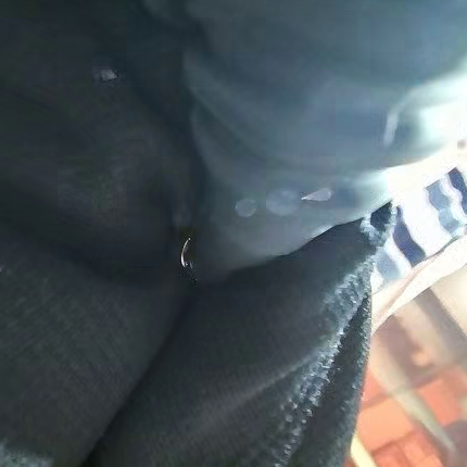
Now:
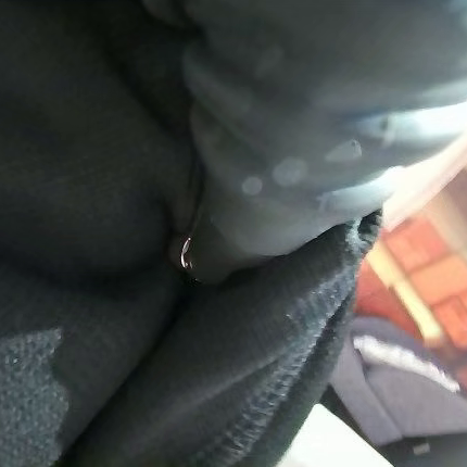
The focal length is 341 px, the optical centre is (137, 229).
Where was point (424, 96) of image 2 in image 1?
moved
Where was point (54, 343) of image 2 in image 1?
moved
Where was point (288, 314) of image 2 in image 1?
moved
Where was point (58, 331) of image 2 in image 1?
moved
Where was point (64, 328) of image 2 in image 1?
moved
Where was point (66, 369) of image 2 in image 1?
moved
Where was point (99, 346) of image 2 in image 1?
moved
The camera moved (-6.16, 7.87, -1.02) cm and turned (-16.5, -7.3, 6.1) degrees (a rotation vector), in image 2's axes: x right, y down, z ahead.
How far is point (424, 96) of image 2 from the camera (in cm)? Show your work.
Match in image 1: it moved, so can't triangulate
Depth ≈ 5.6 cm
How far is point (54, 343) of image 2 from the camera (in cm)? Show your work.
Match in image 1: it moved, so can't triangulate
Depth ≈ 6.3 cm
